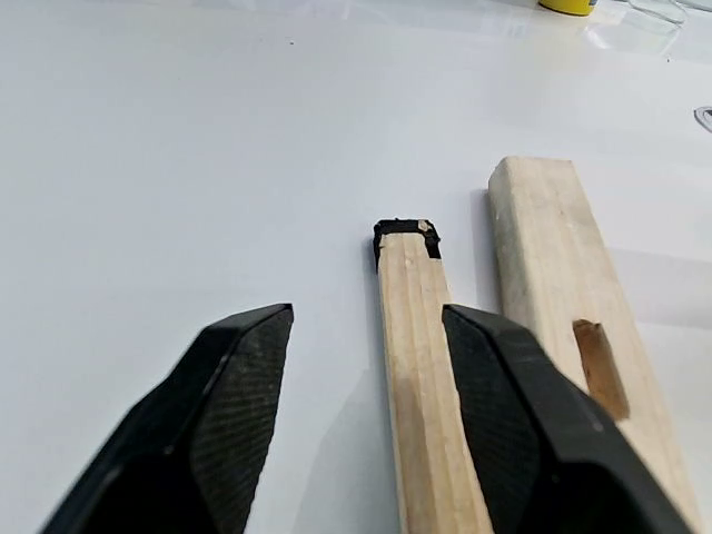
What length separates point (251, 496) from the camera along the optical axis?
0.070m

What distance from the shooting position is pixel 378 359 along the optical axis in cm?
12.2

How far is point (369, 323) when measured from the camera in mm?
128

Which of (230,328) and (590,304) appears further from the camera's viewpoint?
(590,304)

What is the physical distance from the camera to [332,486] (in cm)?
9.7

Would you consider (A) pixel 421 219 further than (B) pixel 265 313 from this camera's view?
Yes

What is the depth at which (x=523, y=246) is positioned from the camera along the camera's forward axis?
0.451ft

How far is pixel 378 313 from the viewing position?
0.134m

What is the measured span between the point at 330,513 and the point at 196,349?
6.2cm

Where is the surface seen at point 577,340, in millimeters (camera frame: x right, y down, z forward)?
(76, 18, 120)

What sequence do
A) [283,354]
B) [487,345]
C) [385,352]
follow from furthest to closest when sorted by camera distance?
[385,352] → [283,354] → [487,345]

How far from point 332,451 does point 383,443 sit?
16 mm

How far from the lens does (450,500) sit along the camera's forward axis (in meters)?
0.091

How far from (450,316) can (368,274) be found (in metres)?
0.059

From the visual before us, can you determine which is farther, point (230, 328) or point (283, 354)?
point (283, 354)

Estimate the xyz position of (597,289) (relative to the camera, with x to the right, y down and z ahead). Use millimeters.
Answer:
(89, 0, 128)

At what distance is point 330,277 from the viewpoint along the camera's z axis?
0.139 meters

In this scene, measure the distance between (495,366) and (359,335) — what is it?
0.221 feet

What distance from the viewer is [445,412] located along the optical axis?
105 millimetres

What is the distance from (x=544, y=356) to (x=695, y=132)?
300mm

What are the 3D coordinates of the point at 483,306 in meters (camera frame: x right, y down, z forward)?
(0.049, 0.007, 0.139)

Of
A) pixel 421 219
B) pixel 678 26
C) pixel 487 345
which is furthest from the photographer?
pixel 678 26

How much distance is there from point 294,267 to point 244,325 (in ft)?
0.234
